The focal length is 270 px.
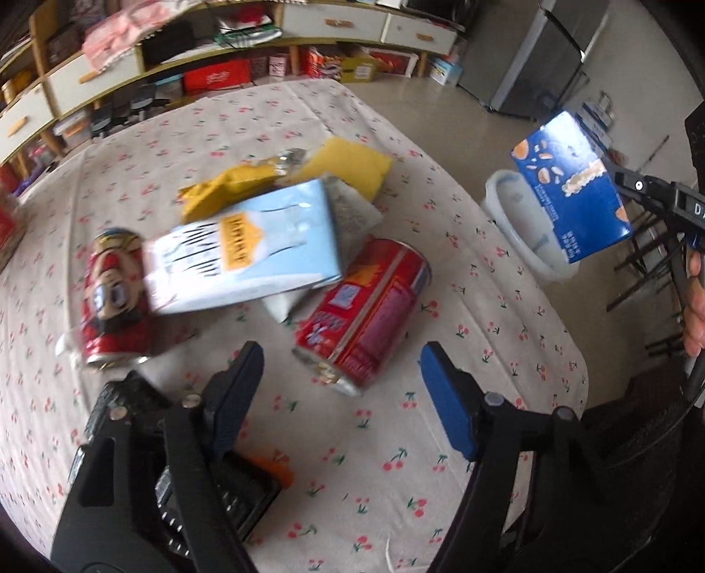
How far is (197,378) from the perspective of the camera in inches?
5.85

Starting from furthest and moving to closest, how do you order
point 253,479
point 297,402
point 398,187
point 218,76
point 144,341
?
point 218,76 → point 398,187 → point 297,402 → point 144,341 → point 253,479

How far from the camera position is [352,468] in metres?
0.140

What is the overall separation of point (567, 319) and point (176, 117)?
1090 mm

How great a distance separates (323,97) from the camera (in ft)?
1.027

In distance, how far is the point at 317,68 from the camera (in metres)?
0.903

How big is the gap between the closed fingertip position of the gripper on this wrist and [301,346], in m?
0.020

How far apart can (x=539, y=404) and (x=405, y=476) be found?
13.6cm

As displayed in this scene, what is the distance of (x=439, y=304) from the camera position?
0.659 ft

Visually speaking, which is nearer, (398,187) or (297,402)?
(297,402)

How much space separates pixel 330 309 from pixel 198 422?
3.42 inches

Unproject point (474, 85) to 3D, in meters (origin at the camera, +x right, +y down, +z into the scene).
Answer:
(0.817, -1.175, 1.198)

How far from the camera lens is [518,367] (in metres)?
0.185

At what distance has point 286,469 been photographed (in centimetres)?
13.3

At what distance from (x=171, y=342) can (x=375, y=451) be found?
15.3cm

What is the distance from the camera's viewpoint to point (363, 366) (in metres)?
0.126

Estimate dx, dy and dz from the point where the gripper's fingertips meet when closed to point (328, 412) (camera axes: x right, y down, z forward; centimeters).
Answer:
(-0.8, 5.0, 2.5)

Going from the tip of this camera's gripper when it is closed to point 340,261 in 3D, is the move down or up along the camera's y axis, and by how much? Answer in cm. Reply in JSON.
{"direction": "up", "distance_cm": 4.2}

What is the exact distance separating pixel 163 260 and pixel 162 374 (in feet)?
0.255

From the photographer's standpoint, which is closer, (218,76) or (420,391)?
(420,391)

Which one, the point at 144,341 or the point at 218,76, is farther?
the point at 218,76

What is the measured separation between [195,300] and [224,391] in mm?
69

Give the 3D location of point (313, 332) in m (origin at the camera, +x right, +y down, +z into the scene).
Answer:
(-0.014, 0.027, 0.132)

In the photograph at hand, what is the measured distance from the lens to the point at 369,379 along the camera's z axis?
12.9 cm

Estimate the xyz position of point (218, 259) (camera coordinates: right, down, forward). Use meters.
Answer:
(-0.061, -0.009, 0.126)

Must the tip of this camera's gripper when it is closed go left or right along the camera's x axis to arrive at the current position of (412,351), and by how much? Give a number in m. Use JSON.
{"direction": "right", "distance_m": 0.050}

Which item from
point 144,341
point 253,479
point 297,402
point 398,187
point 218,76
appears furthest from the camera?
point 218,76
